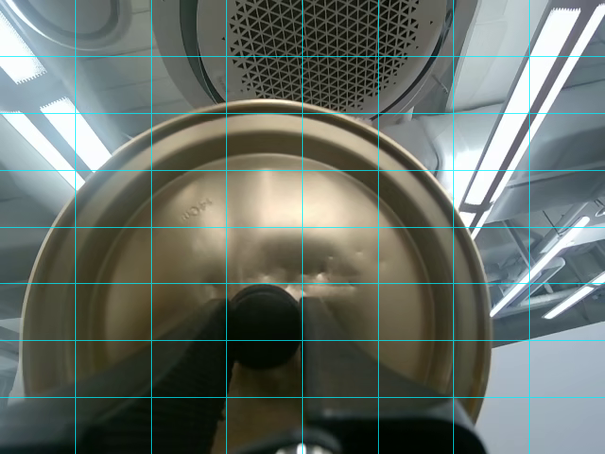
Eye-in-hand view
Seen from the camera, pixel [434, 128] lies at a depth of 1.69 m.
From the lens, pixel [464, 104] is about 1.71 m away.
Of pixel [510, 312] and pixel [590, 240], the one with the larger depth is pixel [510, 312].
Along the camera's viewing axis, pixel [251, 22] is 0.89 m out.
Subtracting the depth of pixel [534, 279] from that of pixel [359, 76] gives -1.59 m.
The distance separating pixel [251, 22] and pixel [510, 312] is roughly 3.12 m.
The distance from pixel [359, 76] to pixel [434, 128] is 0.77 m.
